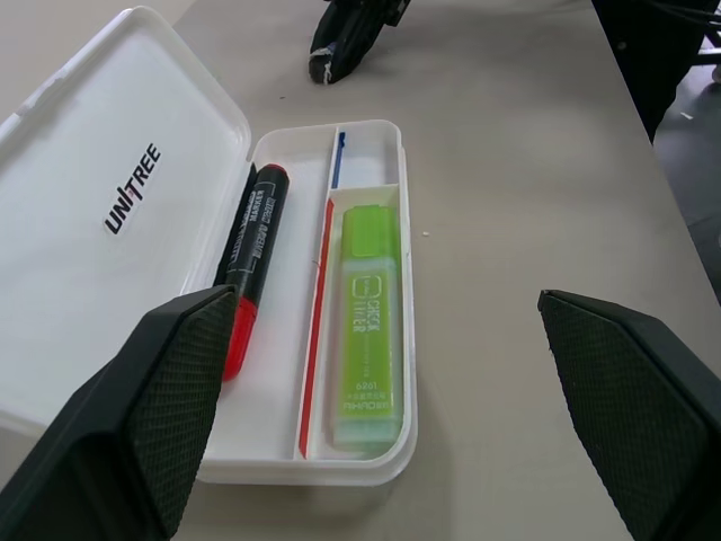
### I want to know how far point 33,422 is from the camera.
11.3 centimetres

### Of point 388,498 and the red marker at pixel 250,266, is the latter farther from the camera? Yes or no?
yes

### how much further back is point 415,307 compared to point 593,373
10.8 centimetres

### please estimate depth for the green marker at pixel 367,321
17.4 centimetres

